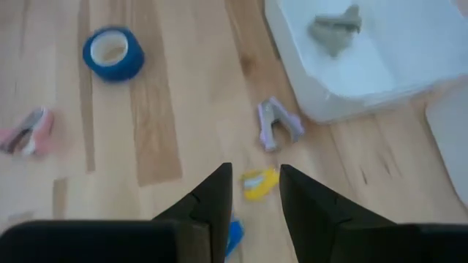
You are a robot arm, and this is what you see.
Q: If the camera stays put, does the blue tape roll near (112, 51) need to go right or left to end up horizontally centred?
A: Right
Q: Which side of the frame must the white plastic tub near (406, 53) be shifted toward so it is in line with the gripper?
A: Left
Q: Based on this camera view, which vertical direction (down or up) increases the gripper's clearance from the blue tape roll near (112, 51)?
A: Down
